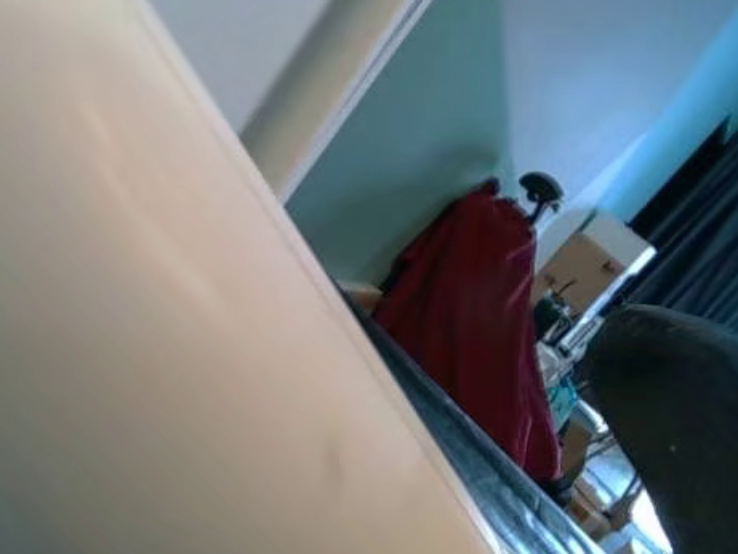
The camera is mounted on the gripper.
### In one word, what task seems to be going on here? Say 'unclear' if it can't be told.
Unclear

### What's the range from the camera to point 162,503? In inches, please. Just the number.
2.4

### I'd like the distance from the camera to point 428,444. In inches, please. Just the number.
3.2

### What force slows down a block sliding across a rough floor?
Friction

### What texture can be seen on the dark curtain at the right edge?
Long folds or pleats

### Now determine: the spot near 148,380 or point 317,69, which is farther from the camera?
point 317,69

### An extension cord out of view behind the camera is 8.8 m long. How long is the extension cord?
8.8 m

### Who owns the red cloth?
Can't tell from the photo

